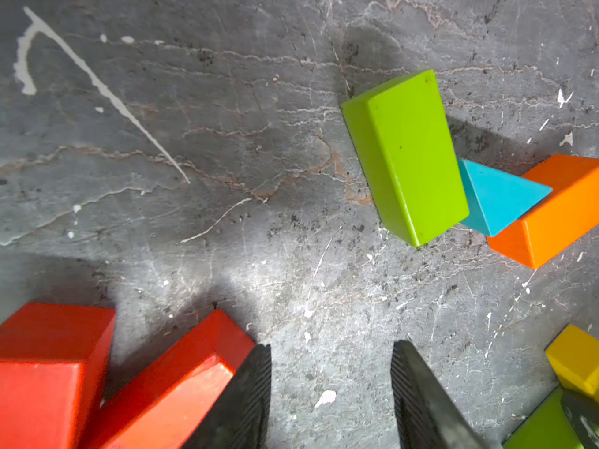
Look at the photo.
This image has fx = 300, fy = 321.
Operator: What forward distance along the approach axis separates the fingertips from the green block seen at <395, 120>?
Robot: 46 mm from the fingertips.
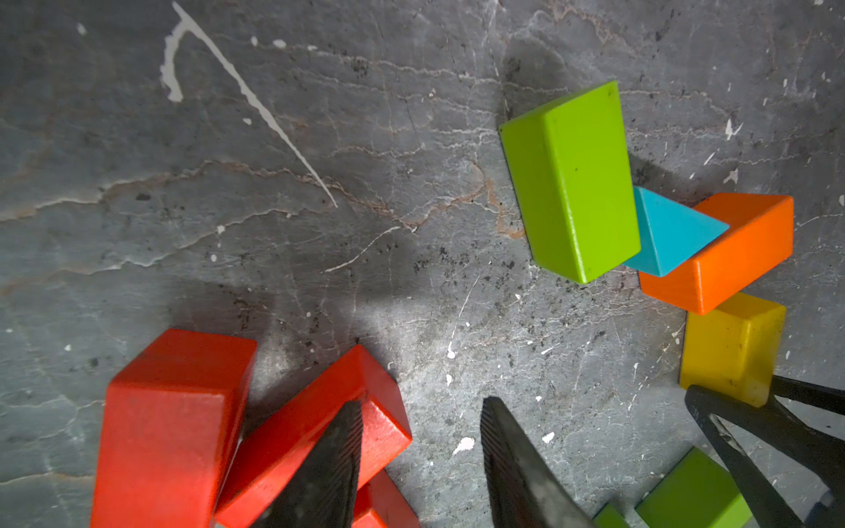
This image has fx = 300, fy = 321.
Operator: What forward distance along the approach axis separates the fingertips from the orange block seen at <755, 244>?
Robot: 58 mm from the fingertips.
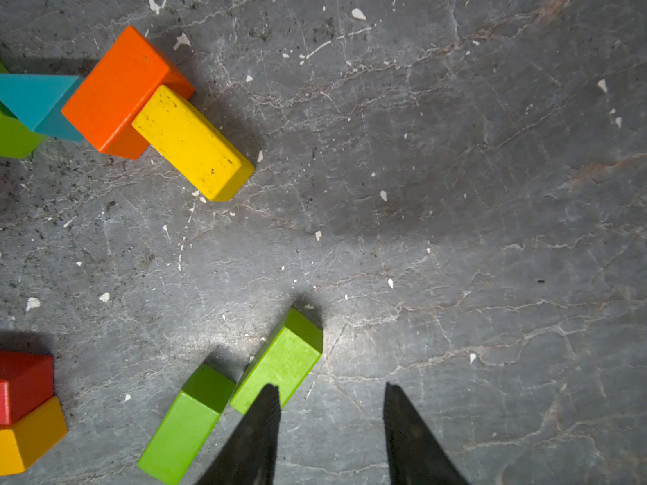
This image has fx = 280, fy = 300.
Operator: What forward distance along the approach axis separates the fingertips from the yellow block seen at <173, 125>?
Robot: 99 mm from the fingertips.
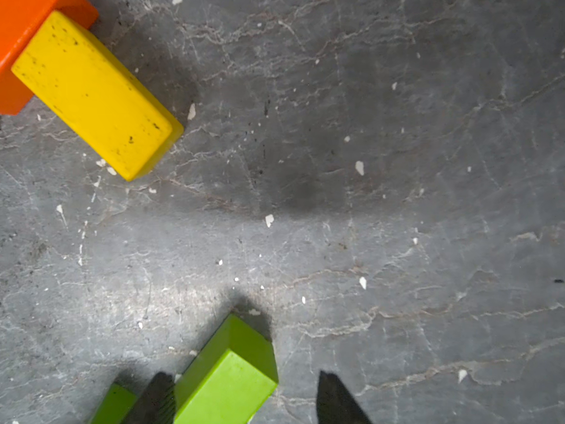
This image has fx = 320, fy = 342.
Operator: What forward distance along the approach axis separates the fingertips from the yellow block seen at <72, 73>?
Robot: 66 mm from the fingertips.
